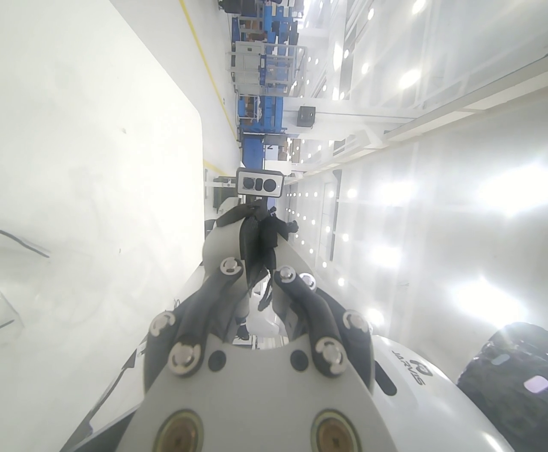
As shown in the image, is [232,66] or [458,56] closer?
[458,56]

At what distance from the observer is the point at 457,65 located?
332.0 centimetres

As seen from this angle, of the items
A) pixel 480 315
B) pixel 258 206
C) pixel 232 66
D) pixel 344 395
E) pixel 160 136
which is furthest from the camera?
pixel 232 66

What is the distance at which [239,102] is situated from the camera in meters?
4.991

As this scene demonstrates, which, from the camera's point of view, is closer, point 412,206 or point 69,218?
point 69,218

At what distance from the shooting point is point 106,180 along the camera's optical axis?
29.6 centimetres

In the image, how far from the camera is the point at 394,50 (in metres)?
4.129

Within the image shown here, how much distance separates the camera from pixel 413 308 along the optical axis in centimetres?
396.4

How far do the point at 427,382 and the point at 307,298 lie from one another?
44.4 centimetres

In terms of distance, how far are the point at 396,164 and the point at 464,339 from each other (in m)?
3.629

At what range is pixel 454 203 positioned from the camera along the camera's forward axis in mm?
3448

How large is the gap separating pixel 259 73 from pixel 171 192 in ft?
17.075

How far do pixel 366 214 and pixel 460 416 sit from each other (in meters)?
5.555

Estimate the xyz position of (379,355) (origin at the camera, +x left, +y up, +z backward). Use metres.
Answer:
(-0.239, -0.269, -0.393)

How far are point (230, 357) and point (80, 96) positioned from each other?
0.366 m

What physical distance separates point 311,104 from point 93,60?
557.3 centimetres

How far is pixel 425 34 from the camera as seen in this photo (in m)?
3.687

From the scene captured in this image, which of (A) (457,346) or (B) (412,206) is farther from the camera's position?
(B) (412,206)

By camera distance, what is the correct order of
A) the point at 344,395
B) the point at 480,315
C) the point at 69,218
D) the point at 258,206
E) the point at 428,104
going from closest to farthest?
the point at 344,395 → the point at 258,206 → the point at 69,218 → the point at 480,315 → the point at 428,104

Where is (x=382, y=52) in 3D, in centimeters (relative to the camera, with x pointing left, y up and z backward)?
(-270.2, 389.3, -431.7)

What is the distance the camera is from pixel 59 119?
0.225m

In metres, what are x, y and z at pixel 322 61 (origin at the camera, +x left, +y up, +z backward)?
(-1.586, 4.410, -5.163)

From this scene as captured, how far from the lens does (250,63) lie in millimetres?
4316
